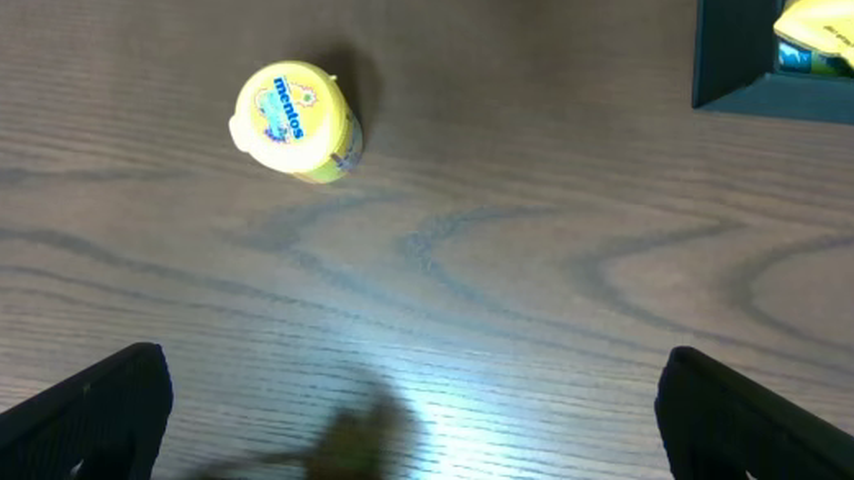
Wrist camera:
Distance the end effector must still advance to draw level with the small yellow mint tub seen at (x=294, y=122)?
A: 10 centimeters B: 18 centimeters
B
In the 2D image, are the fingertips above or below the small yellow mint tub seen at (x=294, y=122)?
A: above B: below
B
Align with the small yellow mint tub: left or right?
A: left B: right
A
